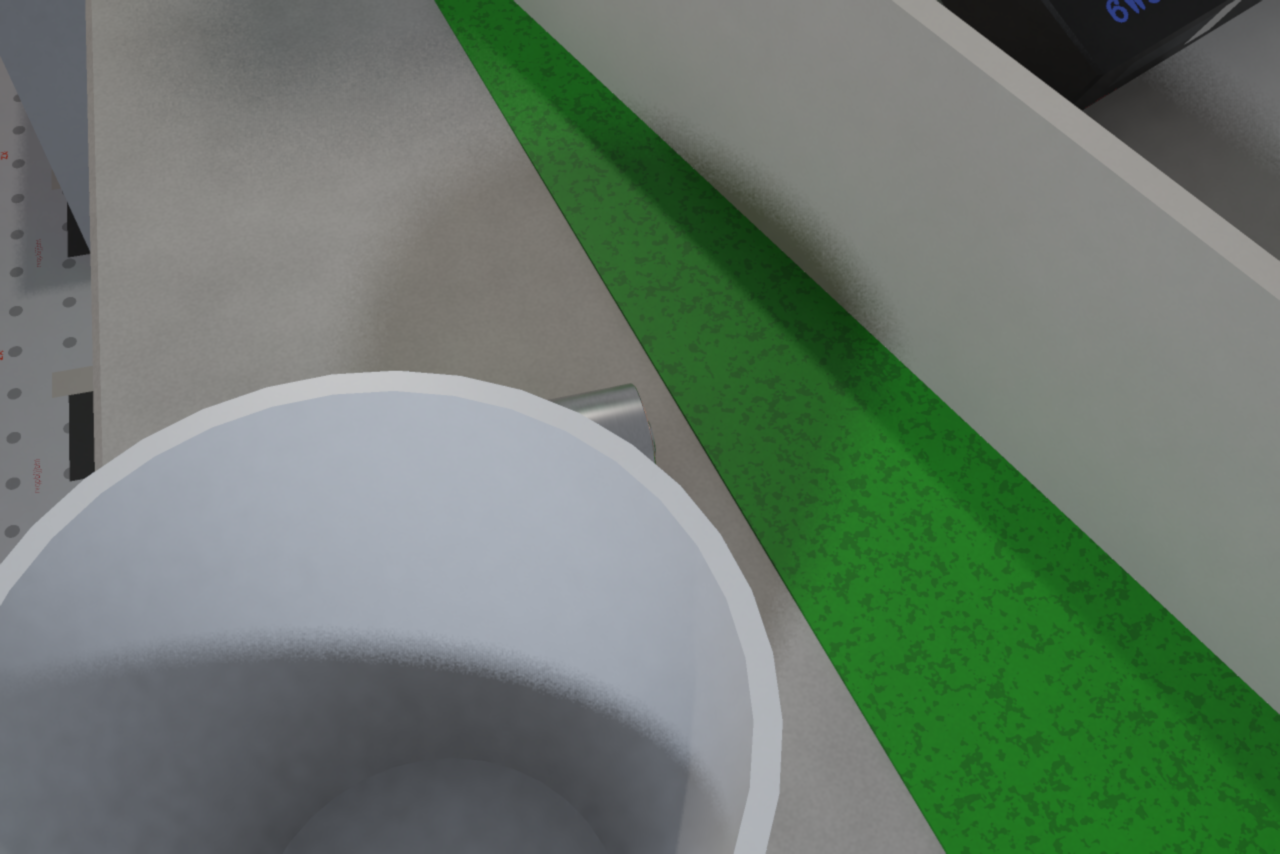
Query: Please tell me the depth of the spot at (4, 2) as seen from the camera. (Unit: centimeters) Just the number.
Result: 123.7
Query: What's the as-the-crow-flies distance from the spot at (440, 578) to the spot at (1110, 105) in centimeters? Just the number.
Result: 19.9
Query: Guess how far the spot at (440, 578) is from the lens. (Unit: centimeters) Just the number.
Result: 20.2
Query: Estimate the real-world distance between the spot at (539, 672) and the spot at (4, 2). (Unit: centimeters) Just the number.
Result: 121.6
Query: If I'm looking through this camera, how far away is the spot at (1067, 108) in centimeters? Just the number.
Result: 21.8
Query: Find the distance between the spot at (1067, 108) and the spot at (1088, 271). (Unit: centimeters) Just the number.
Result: 2.5
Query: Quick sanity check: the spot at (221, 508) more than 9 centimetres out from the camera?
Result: Yep
